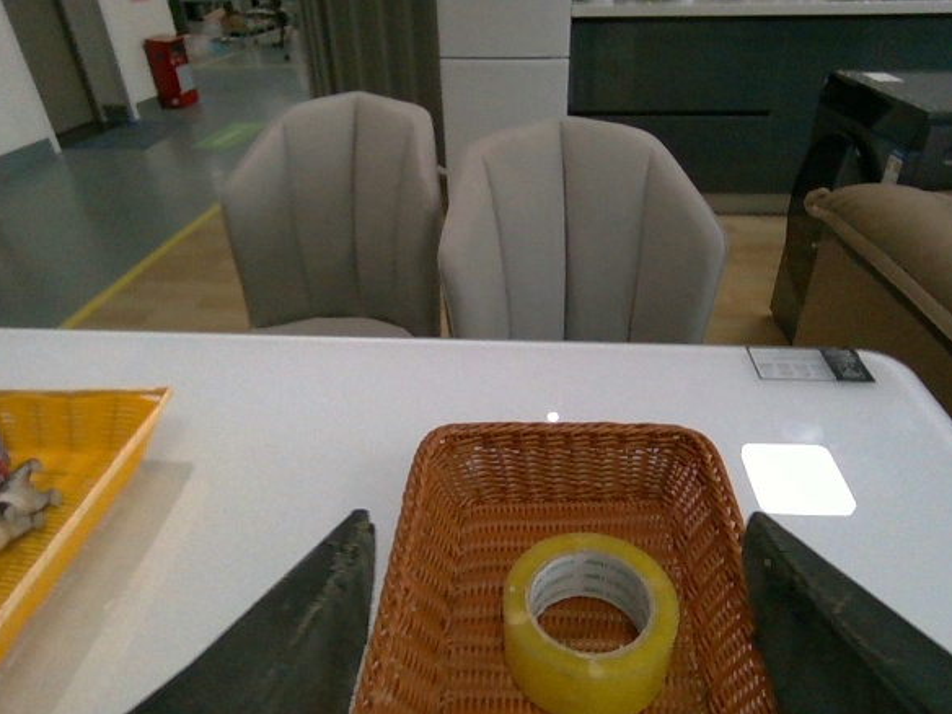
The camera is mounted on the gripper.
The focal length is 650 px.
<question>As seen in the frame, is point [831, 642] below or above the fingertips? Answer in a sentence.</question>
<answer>In the frame, point [831, 642] is below the fingertips.</answer>
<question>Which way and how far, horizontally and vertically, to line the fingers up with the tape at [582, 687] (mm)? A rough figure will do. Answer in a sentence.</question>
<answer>Slide 37 mm to the right and 275 mm down.</answer>
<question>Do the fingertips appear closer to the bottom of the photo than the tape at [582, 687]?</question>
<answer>No.</answer>
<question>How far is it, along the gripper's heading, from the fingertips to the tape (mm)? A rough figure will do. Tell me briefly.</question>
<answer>Roughly 164 mm.</answer>
